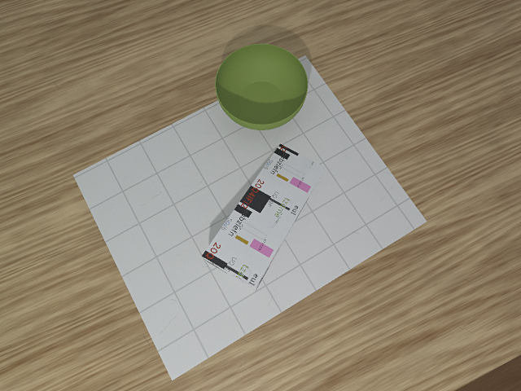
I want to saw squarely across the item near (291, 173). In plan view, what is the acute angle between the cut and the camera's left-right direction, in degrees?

Around 30°.

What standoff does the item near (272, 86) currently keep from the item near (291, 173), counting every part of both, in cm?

Around 2.6 centimetres.

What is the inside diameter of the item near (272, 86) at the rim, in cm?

Around 12.5 centimetres.

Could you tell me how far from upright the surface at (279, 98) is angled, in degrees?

Around 88°.

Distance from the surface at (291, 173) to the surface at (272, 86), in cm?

Around 14.4 centimetres.

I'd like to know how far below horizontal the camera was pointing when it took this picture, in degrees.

Around 73°.

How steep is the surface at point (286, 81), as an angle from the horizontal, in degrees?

Around 39°.

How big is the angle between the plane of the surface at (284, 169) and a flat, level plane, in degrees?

Around 15°.

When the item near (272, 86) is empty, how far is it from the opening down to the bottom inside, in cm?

Around 4.6 centimetres.

